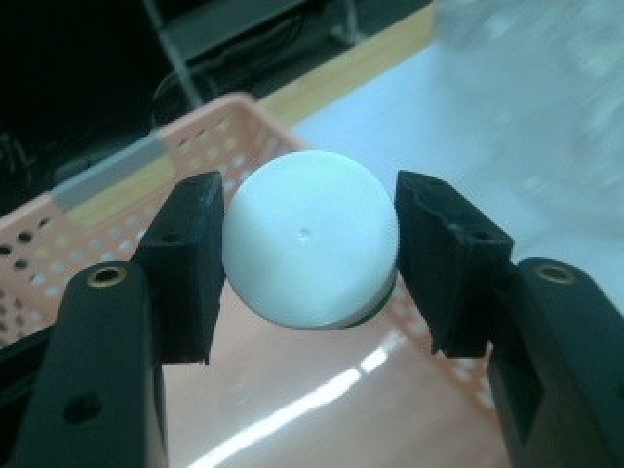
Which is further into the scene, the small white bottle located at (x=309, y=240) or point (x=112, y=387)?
The small white bottle located at (x=309, y=240)
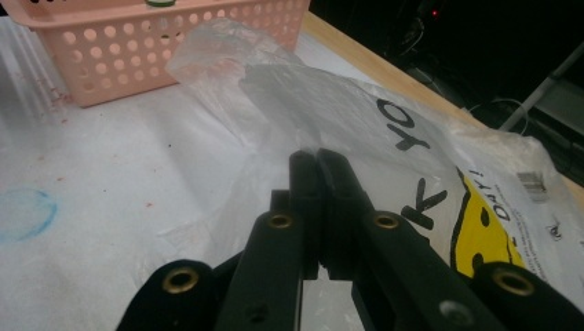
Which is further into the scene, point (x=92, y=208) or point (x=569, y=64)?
Point (x=569, y=64)
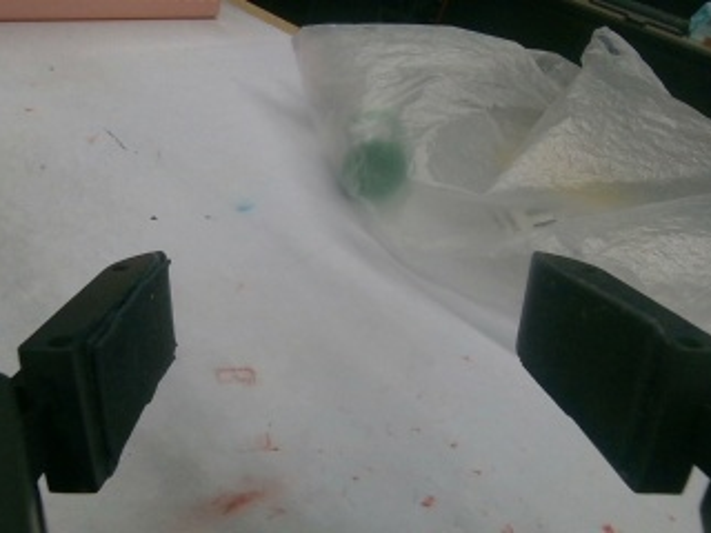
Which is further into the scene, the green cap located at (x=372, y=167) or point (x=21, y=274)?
The green cap located at (x=372, y=167)
